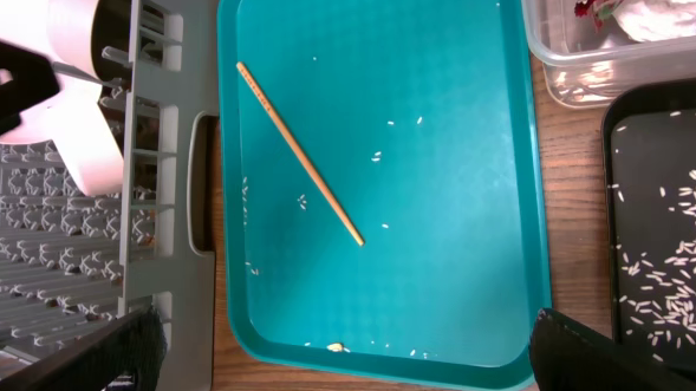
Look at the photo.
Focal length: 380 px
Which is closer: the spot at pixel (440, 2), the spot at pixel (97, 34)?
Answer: The spot at pixel (440, 2)
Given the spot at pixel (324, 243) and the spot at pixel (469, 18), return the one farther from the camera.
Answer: The spot at pixel (324, 243)
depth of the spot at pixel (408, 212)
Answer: ~32.9 centimetres
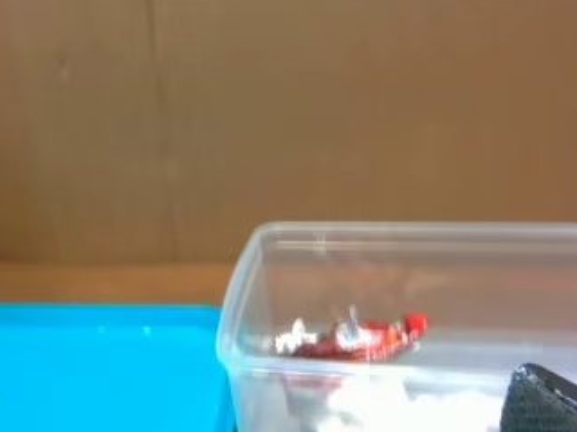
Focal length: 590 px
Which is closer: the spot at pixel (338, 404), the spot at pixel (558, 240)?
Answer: The spot at pixel (338, 404)
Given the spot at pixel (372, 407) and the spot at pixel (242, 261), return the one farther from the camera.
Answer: The spot at pixel (242, 261)
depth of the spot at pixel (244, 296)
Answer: ~38.5 centimetres
